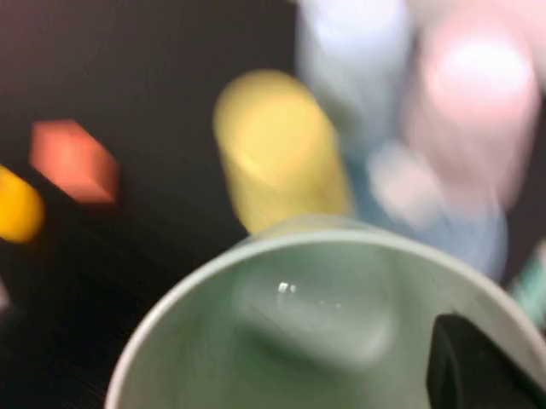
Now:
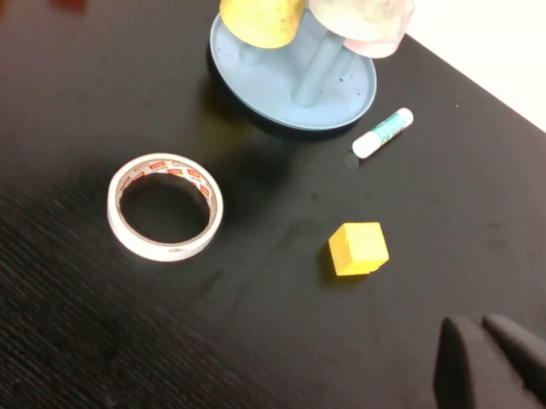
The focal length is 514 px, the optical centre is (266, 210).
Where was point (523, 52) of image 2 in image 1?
out of view
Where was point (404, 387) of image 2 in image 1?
out of view
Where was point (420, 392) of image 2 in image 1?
out of view
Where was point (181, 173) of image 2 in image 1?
out of view
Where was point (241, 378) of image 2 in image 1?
out of view
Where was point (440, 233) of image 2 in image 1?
out of view
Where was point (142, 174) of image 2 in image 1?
out of view
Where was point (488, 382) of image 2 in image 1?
on the gripper
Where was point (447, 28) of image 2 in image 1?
out of view
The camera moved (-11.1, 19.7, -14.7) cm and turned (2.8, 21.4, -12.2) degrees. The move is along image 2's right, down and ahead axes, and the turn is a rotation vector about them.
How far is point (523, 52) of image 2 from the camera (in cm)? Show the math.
In image 1: out of view, so can't triangulate
Depth ~ 65.7 cm
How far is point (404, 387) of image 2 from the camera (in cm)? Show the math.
In image 1: out of view, so can't triangulate
Depth ~ 45.2 cm
